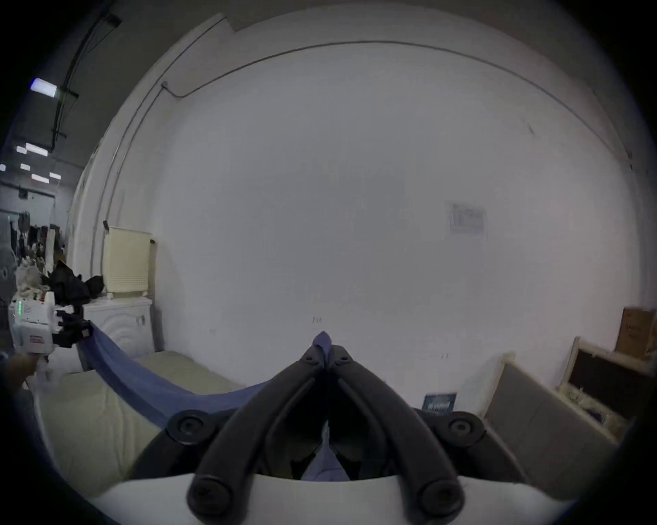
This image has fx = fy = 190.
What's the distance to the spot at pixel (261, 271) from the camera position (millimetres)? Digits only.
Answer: 918
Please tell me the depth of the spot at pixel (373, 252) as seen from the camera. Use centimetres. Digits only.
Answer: 81.9
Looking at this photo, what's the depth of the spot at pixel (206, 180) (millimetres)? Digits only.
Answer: 1043
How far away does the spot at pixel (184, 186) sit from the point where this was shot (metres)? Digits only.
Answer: 1.098
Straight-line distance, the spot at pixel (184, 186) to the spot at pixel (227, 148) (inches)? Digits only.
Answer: 17.4
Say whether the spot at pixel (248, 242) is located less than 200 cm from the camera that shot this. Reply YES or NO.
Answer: YES.
